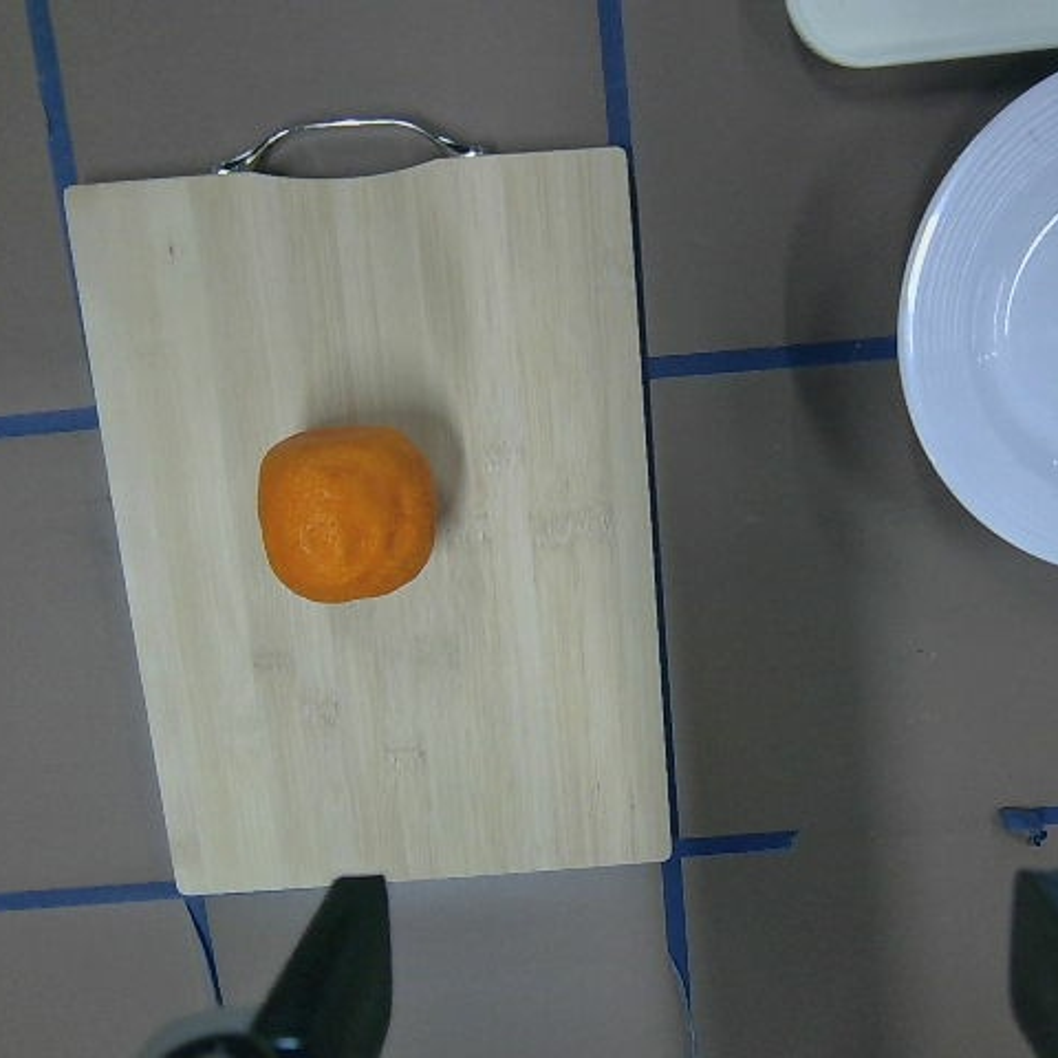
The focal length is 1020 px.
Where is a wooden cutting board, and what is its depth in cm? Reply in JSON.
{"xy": [452, 726], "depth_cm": 48.6}
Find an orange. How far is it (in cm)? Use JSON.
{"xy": [344, 490], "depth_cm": 39.6}
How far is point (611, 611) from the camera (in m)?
0.478
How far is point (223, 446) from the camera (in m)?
0.460
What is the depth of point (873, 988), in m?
0.526
